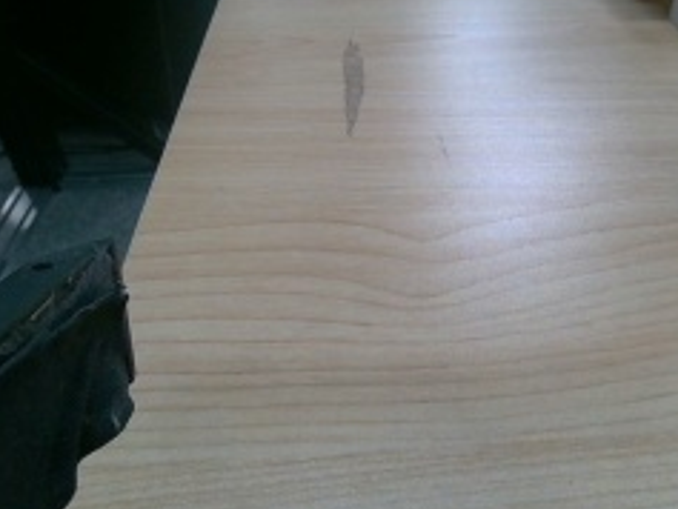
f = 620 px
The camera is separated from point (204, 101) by 11.3 in.
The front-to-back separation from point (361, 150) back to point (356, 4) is 4.8 in.
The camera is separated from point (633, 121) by 10.4 in.
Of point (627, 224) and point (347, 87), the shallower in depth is point (627, 224).
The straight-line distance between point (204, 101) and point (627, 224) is 7.4 in.
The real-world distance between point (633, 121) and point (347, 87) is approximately 5.1 in.
